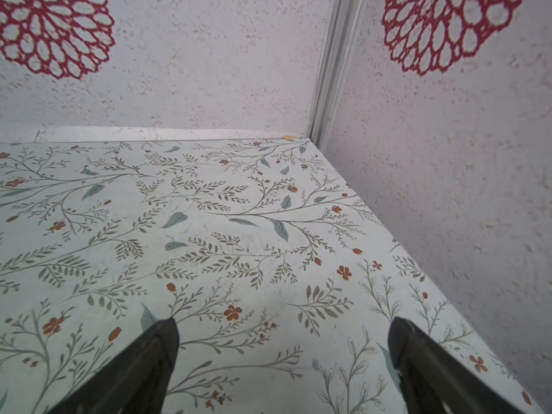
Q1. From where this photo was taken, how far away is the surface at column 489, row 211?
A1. Depth: 257 millimetres.

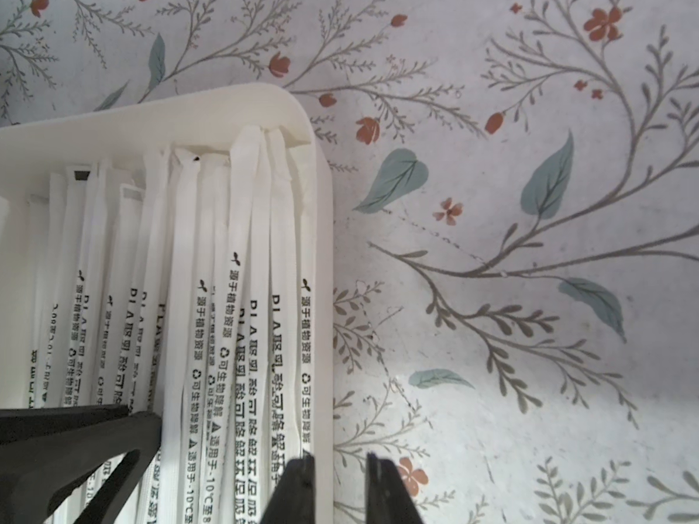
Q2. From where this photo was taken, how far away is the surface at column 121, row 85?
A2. Depth: 216 millimetres.

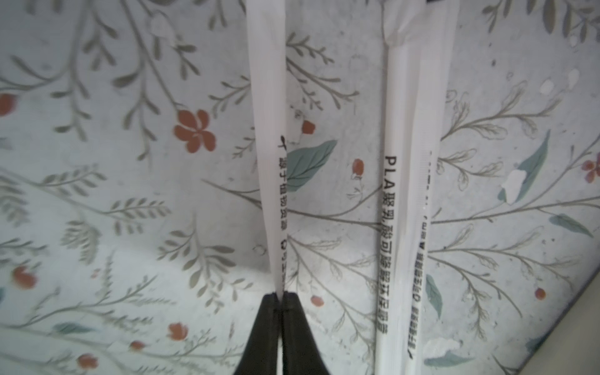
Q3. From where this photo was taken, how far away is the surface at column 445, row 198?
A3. Depth: 101 millimetres.

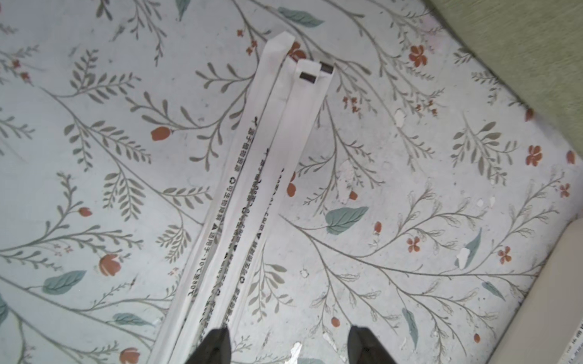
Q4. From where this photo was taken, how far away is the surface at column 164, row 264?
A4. Depth: 156 millimetres.

